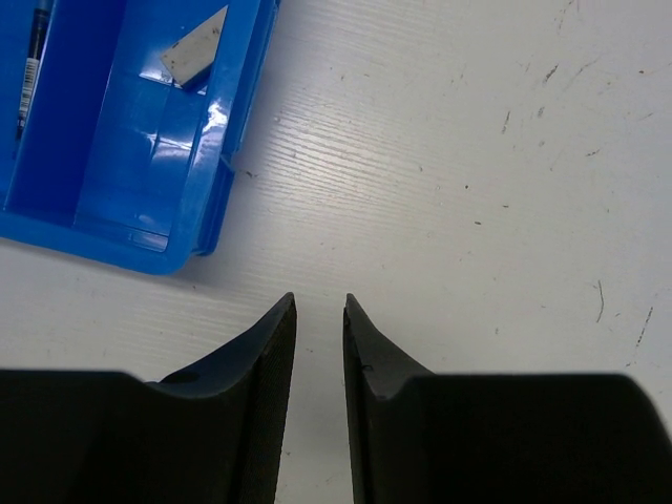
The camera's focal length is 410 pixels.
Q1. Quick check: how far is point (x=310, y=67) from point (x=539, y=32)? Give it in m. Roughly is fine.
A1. 0.15

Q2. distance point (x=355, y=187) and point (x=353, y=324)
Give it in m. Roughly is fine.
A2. 0.16

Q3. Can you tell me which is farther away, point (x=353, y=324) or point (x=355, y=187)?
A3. point (x=355, y=187)

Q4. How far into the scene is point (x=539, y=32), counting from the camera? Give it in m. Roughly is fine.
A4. 0.27

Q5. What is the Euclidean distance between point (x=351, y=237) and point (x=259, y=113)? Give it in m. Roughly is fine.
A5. 0.10

